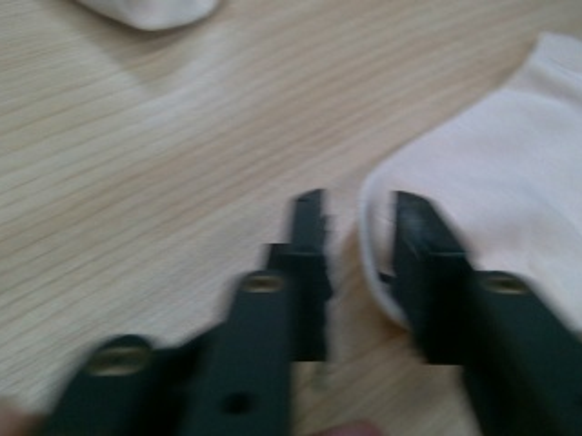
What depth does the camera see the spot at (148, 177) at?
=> 13.4 cm
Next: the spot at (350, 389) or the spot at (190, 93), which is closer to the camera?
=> The spot at (350, 389)
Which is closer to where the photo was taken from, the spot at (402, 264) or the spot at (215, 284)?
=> The spot at (402, 264)
